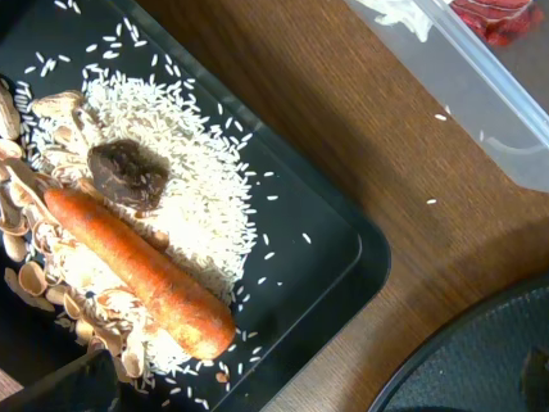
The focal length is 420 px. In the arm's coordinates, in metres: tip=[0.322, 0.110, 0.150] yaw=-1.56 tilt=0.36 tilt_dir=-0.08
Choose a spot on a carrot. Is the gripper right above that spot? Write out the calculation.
Carrot: at (137, 268)
Going straight down, the gripper lands at: (314, 255)
Offset right in the image ≈ -0.096 m
Offset up in the image ≈ -0.003 m
Image right, in the arm's axes = (cos(yaw), sin(yaw)) = (cos(-1.56), sin(-1.56)) = (0.011, -1.000)
Image up, in the arm's axes = (-sin(yaw), cos(yaw)) = (1.000, 0.011)
Move = offset right × image right + offset up × image up = -0.096 × (0.011, -1.000) + (-0.003) × (1.000, 0.011) = (-0.004, 0.096) m
New position = tip + move = (0.322, 0.110) + (-0.004, 0.096) = (0.318, 0.206) m
Distance to move = √((-0.004)² + 0.096²) = 0.096 m
Lined up (within 0.02 m)? 0.096 ≥ 0.02, so no
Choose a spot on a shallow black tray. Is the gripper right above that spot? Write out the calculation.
Shallow black tray: at (335, 235)
Going straight down, the gripper lands at: (314, 255)
Offset right in the image ≈ 0.012 m
Offset up in the image ≈ 0.012 m
Image right, in the arm's axes = (cos(yaw), sin(yaw)) = (cos(-1.56), sin(-1.56)) = (0.011, -1.000)
Image up, in the arm's axes = (-sin(yaw), cos(yaw)) = (1.000, 0.011)
Move = offset right × image right + offset up × image up = 0.012 × (0.011, -1.000) + 0.012 × (1.000, 0.011) = (0.012, -0.012) m
New position = tip + move = (0.322, 0.110) + (0.012, -0.012) = (0.334, 0.098) m
Distance to move = √(0.012² + (-0.012)²) = 0.017 m
Lined up (within 0.02 m)? 0.017 < 0.02, so yes
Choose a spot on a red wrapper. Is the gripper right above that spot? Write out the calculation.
Red wrapper: at (495, 10)
Going straight down, the gripper lands at: (314, 255)
Offset right in the image ≈ 0.097 m
Offset up in the image ≈ 0.137 m
Image right, in the arm's axes = (cos(yaw), sin(yaw)) = (cos(-1.56), sin(-1.56)) = (0.011, -1.000)
Image up, in the arm's axes = (-sin(yaw), cos(yaw)) = (1.000, 0.011)
Move = offset right × image right + offset up × image up = 0.097 × (0.011, -1.000) + 0.137 × (1.000, 0.011) = (0.138, -0.095) m
New position = tip + move = (0.322, 0.110) + (0.138, -0.095) = (0.460, 0.015) m
Distance to move = √(0.138² + (-0.095)²) = 0.168 m
Lined up (within 0.02 m)? 0.168 ≥ 0.02, so no
